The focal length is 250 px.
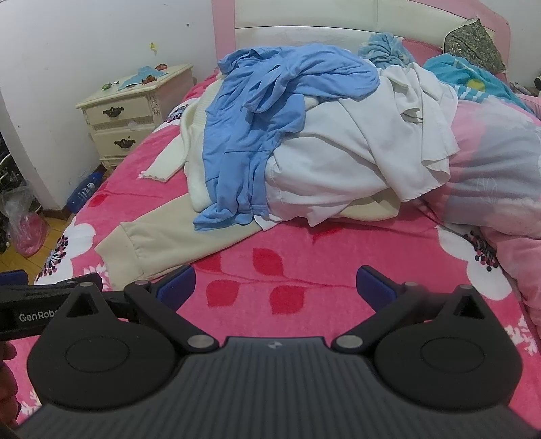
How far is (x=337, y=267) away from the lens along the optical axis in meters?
0.337

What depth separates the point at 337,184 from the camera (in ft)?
0.999

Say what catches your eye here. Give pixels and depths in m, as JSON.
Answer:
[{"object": "blue shirt", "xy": [270, 111], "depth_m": 0.324}]

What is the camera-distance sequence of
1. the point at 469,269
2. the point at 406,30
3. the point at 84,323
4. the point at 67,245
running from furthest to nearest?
the point at 406,30 → the point at 67,245 → the point at 469,269 → the point at 84,323

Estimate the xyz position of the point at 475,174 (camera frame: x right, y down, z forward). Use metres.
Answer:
(0.283, -0.068, 0.266)

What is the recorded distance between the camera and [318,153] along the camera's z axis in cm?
30.4

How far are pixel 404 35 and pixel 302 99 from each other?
0.944 metres

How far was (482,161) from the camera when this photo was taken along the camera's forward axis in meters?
0.253

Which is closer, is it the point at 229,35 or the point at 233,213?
the point at 233,213

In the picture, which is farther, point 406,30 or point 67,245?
point 406,30

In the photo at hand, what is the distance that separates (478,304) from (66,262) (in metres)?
0.545

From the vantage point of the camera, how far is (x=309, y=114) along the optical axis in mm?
312

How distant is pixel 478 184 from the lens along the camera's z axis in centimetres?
26.7

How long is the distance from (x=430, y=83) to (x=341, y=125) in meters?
0.219

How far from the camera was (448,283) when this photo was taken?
286 mm

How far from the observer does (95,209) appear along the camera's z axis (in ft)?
1.484

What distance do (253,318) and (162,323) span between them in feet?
0.792

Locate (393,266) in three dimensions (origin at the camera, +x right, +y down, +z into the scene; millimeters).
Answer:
(166, 62, 322)
